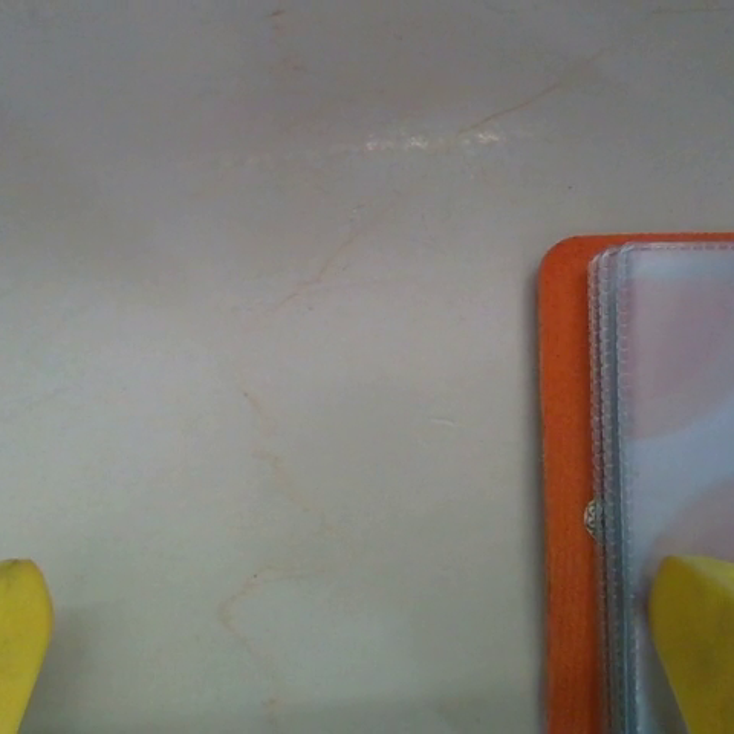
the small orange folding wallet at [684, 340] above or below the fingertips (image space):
Above.
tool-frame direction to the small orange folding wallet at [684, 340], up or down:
Up.
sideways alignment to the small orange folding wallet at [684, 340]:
Right 6 centimetres.
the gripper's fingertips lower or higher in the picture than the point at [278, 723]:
Higher.
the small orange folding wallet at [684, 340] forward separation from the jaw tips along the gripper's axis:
3 centimetres.
